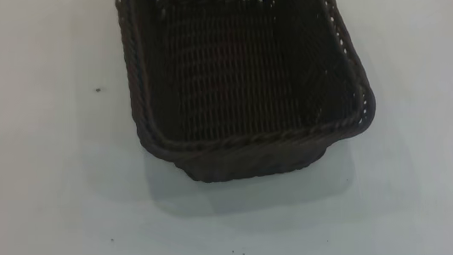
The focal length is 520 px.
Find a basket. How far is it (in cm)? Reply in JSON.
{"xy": [248, 80], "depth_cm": 54.8}
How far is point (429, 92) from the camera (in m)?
0.570
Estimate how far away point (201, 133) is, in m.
0.509
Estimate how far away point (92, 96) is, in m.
0.525
